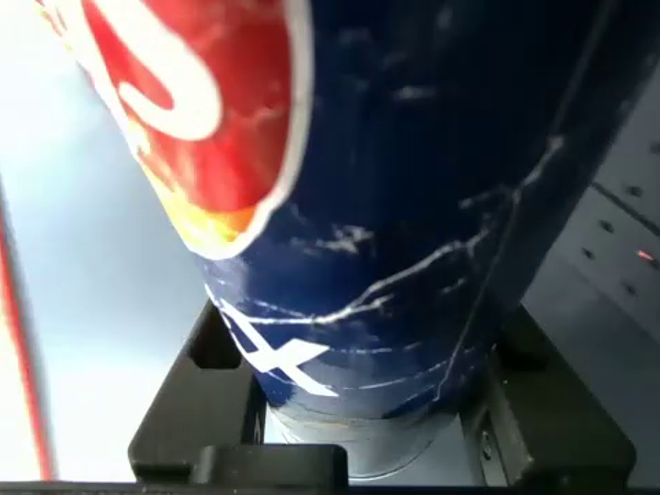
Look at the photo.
Q: Could you estimate how far pixel [81, 239] is from the camera?
A: Roughly 32.1 centimeters.
Q: Estimate the true distance between pixel [601, 259] and pixel [600, 263].
A: Roughly 0.3 centimeters.
Q: camera to pixel [26, 451] distance pls
A: Roughly 24.0 centimeters.
Q: For this image, determine the depth of pixel [14, 193].
A: Roughly 35.6 centimeters.
Q: Which is at less depth: pixel [601, 259] or pixel [10, 470]?
A: Pixel [601, 259].
Q: Need depth of pixel [109, 132] from the camera.
A: Roughly 38.5 centimeters.
Q: Estimate the true distance between pixel [81, 239] and pixel [109, 132].
A: Roughly 11.3 centimeters.
